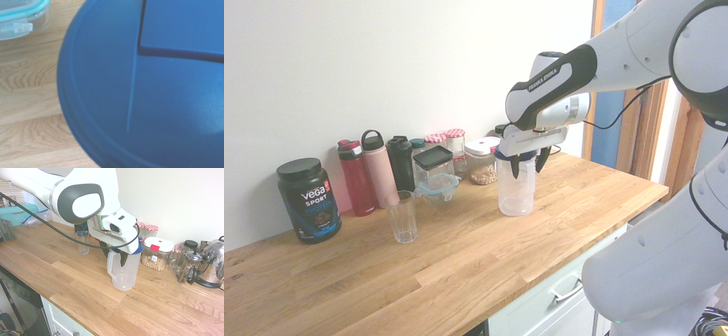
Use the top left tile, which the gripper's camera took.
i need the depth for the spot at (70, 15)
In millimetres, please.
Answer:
368 mm, roughly.
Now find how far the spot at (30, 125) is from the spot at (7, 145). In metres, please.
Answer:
0.039 m or so.
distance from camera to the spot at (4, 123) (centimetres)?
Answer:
About 30.3 cm.
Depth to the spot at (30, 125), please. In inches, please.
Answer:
About 11.9 in from the camera.
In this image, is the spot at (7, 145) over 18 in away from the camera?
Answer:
no
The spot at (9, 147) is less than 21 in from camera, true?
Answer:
yes
